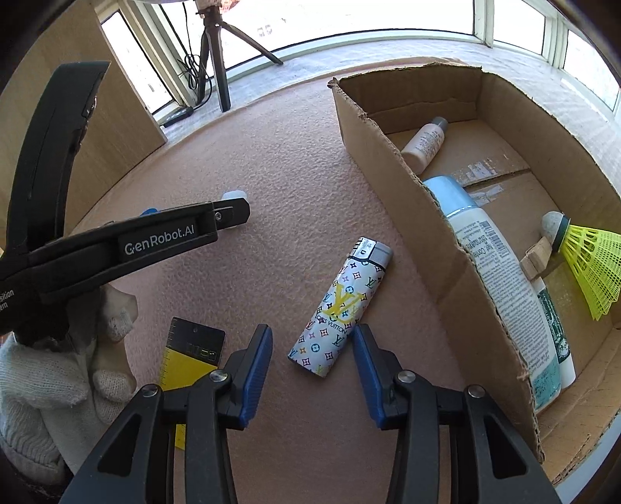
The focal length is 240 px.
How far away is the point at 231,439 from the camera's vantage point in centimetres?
11.3

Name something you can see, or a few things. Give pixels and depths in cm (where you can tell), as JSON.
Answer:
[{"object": "yellow shuttlecock", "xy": [590, 264]}, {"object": "small bottle", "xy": [425, 142], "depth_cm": 13.7}, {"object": "cardboard box", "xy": [446, 240], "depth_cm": 7.7}, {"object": "clothespin", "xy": [538, 260]}, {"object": "black-and-yellow card", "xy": [190, 357], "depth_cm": 14.1}, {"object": "large white bottle", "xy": [501, 279], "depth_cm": 8.5}]

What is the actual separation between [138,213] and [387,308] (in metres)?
0.28

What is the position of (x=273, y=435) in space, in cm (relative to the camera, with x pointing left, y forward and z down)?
(2.2, 11.1, 9.5)

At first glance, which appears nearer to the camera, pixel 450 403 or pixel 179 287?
pixel 450 403

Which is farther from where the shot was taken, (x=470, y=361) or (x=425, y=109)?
(x=425, y=109)

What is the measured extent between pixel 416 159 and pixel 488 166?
0.252 ft

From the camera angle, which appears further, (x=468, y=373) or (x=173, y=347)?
(x=173, y=347)

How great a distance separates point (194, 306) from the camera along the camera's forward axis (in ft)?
0.51

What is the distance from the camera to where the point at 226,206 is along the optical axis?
14.7cm

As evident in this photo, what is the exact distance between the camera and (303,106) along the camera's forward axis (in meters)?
0.23

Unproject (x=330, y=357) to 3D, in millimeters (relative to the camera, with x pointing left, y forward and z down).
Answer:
(-10, 115, 44)

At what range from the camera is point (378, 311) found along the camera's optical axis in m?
0.13

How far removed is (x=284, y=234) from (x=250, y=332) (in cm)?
6.9

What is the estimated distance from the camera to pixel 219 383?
0.07m

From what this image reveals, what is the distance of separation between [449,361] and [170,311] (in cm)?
19.2

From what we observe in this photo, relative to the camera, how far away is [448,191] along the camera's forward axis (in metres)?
0.11

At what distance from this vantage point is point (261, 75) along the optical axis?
0.33 metres
